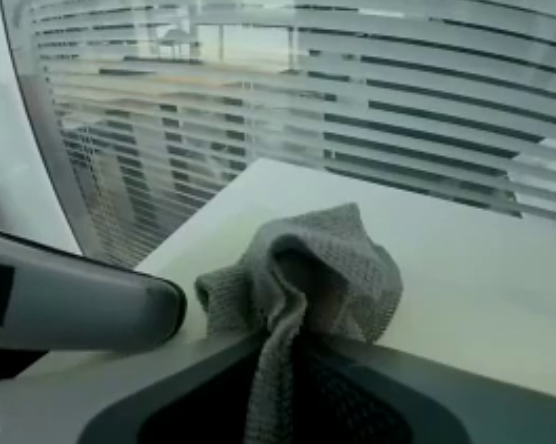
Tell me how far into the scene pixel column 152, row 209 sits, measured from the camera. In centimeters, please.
roughly 60.8 cm
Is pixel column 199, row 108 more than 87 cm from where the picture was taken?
no
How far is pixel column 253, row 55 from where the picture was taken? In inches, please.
roughly 12.7 in
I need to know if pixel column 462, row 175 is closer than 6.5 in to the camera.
no
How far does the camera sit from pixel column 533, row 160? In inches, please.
roughly 10.3 in
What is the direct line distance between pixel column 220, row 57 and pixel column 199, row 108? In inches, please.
roughly 3.3 in
